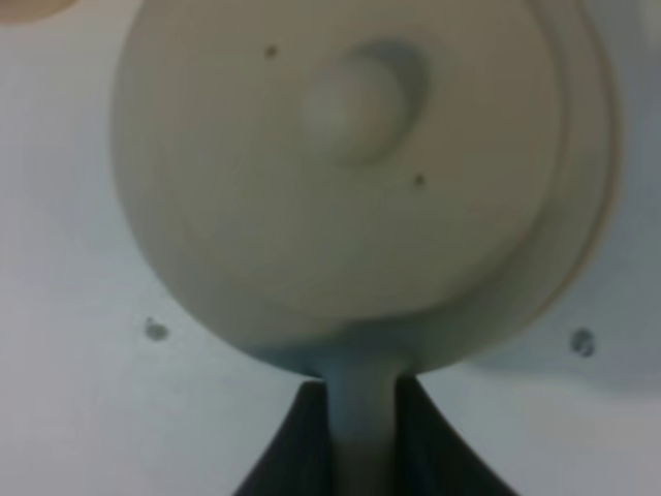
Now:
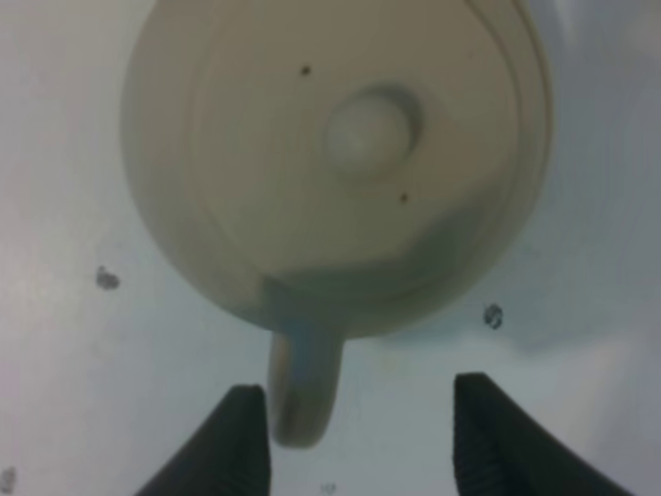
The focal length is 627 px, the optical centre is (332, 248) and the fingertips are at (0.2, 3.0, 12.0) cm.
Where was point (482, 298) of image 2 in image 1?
[568, 321]
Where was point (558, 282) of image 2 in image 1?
out of view
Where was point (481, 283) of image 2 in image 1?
[563, 305]
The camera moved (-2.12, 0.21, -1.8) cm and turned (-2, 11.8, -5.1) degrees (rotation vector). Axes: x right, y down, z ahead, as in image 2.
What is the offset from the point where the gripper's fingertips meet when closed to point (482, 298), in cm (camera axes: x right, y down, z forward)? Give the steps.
In image 1: (568, 321)
Lens distortion: small
Without the rotation = (568, 321) rotated by (2, -11.8, 5.1) degrees = (423, 310)
Shift in x = 423 - 482 = -59 px
Pixels from centre = 423 - 332 = 91 px
Depth = (focal length * move right - pixels from centre * move ahead) / shift = (627 * (-2.12) - 91 * (-1.8)) / (-59) = (-1329.24 - (-163.8)) / (-59) = -1165.44 / (-59) = 19.8 cm
Right of the camera = (x - centre x) * depth / focal length = (482 - 332) * 19.8 / 627 = 4.7 cm
Down from the camera = (y - centre y) * depth / focal length = (298 - 248) * 19.8 / 627 = 1.6 cm
Offset = (right, down, depth) - fingertips = (4.7, 1.6, 19.8) - (0.2, 3.0, 12.0) = (4.5, -1.4, 7.8) cm
Would closing now pinch that exact spot? no
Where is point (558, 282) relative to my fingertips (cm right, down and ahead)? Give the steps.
In image 1: out of view, so can't triangulate
Depth by eye: about 19.1 cm
Right of the camera = (x - centre x) * depth / focal length = (558 - 332) * 19.1 / 627 = 6.9 cm
Down from the camera = (y - centre y) * depth / focal length = (282 - 248) * 19.1 / 627 = 1.0 cm
Offset = (right, down, depth) - fingertips = (6.9, 1.0, 19.1) - (0.2, 3.0, 12.0) = (6.7, -2.0, 7.1) cm
Would closing now pinch that exact spot? no
